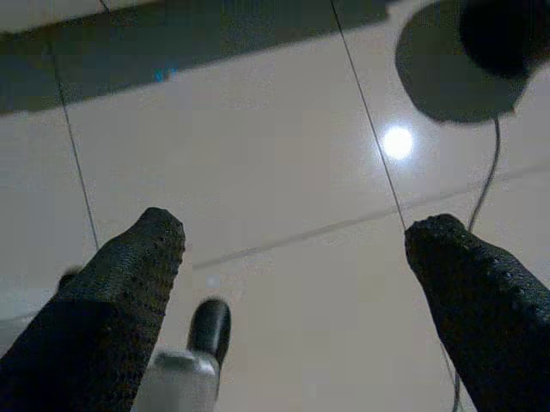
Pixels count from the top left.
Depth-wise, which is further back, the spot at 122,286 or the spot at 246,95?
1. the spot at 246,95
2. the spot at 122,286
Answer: 1
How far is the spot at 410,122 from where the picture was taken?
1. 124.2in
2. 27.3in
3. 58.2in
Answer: 2
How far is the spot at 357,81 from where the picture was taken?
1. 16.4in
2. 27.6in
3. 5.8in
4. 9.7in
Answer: 2
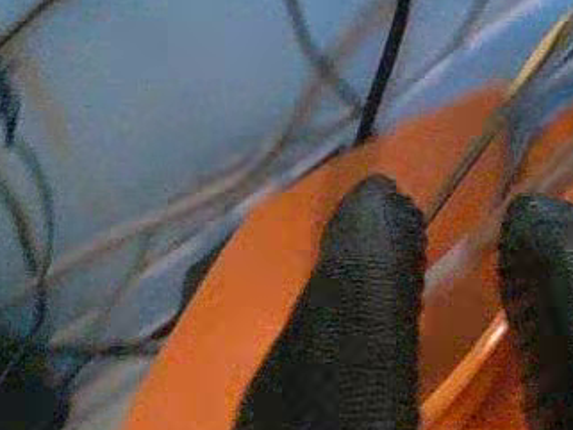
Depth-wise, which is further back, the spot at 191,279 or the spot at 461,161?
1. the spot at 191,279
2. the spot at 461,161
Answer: 1
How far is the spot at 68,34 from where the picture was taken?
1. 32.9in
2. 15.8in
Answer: 2
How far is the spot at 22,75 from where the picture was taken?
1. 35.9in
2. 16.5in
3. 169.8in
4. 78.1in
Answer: 2
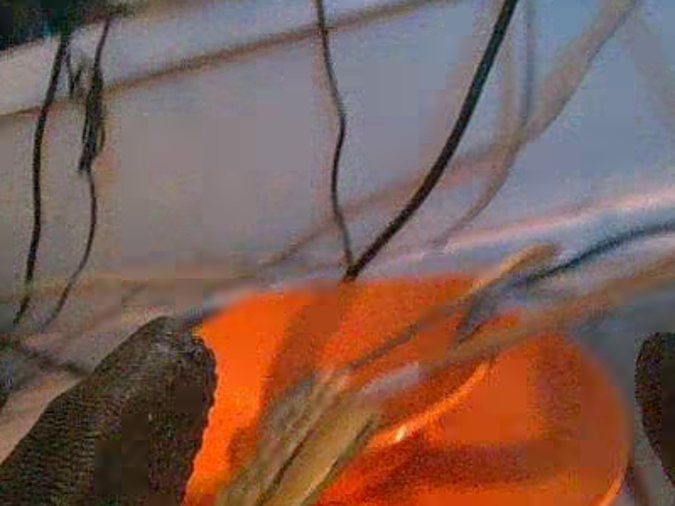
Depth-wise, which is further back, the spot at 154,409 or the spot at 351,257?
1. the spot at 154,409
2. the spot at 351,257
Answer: 2
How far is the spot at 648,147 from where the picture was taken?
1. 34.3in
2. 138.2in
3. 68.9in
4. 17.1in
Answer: 4
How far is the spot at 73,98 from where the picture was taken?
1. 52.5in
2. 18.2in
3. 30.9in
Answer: 2
